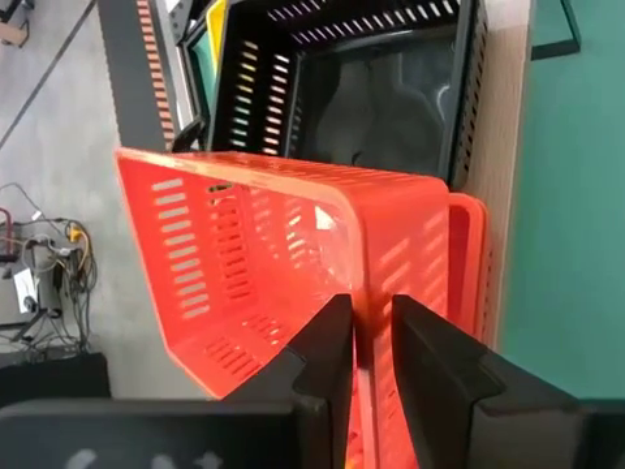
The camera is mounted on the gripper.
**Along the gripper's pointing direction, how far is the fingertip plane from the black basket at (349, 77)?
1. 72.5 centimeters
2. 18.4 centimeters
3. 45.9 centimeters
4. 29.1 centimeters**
2

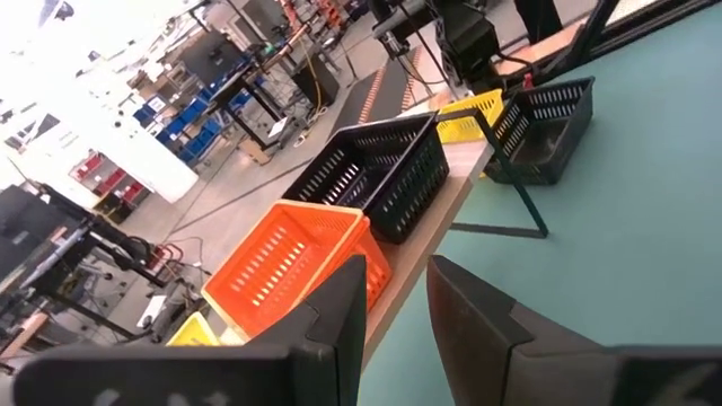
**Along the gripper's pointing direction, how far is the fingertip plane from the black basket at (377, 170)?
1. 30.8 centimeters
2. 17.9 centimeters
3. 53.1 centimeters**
1

